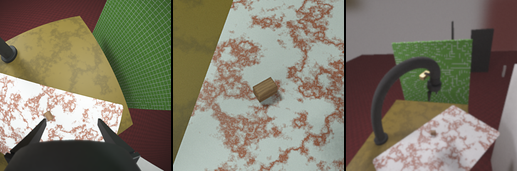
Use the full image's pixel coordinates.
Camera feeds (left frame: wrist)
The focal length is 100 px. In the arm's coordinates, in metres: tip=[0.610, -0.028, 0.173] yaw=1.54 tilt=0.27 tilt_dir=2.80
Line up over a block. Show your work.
Block: at (48, 115)
Where the gripper would land: (66, 107)
Offset right in the image ≈ -0.068 m
Offset up in the image ≈ -0.028 m
Image right, in the arm's axes = (cos(yaw), sin(yaw)) = (cos(1.54), sin(1.54)) = (0.031, 1.000)
Image up, in the arm's axes = (-sin(yaw), cos(yaw)) = (-1.000, 0.031)
Move = offset right × image right + offset up × image up = -0.068 × (0.031, 1.000) + (-0.028) × (-1.000, 0.031) = (0.026, -0.069) m
Goal = tip + move = (0.610, -0.028) + (0.026, -0.069) = (0.636, -0.097) m
Distance to move = √(0.026² + (-0.069)²) = 0.074 m
Lined up before moving (within 0.02 m)? 0.074 ≥ 0.02, so no
